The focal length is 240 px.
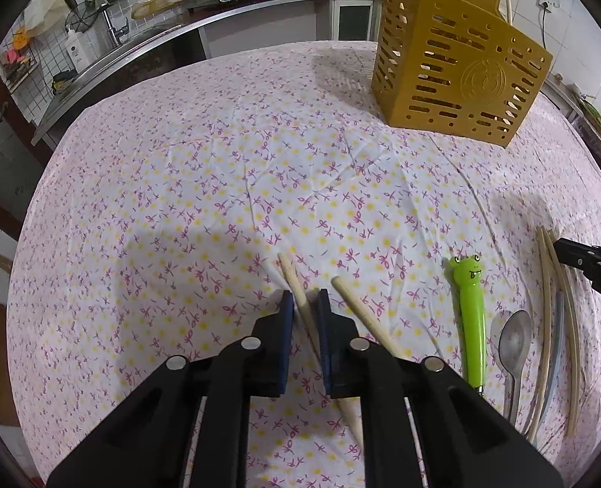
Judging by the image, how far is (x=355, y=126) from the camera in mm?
176

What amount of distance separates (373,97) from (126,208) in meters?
0.24

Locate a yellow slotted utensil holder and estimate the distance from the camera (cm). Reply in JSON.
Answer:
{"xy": [457, 63], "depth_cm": 11.3}

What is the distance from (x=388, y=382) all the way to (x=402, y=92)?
7.49 inches

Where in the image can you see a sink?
(129,51)

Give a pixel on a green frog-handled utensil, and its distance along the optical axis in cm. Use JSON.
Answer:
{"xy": [471, 314], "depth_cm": 10.9}

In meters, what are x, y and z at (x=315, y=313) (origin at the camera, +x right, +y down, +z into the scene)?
(0.008, 0.036, 0.120)

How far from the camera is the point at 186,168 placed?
0.16 meters

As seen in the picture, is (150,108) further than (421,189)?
Yes

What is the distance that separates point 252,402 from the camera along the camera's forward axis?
10.3 centimetres

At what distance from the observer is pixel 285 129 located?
0.574 ft

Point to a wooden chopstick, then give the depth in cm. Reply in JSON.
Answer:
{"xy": [294, 281], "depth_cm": 12.7}

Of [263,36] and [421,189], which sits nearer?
[421,189]

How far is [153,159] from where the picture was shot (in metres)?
0.17

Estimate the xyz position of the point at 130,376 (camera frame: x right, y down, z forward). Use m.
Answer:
(-0.105, 0.082, 0.105)

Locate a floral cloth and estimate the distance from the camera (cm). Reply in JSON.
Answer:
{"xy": [225, 165], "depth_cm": 16.2}

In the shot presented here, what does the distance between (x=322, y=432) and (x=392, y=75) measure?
25.0 centimetres

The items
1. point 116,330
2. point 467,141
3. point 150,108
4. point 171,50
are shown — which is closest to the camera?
point 116,330

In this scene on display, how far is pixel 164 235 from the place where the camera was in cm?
14.0

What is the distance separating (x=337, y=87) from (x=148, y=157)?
188 mm

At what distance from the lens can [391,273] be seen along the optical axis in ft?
0.42

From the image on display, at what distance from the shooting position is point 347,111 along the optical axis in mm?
185

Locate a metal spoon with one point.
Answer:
(514,341)
